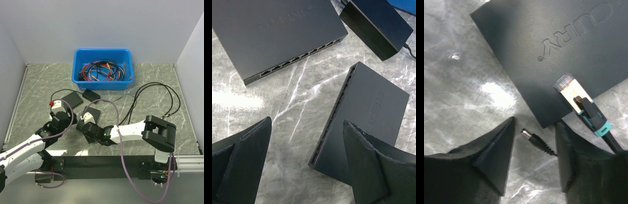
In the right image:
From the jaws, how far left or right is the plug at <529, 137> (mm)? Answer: 4 millimetres left
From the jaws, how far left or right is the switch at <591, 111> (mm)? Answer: 34 millimetres right
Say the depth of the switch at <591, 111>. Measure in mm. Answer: 92 millimetres
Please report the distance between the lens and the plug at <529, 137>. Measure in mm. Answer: 153 millimetres
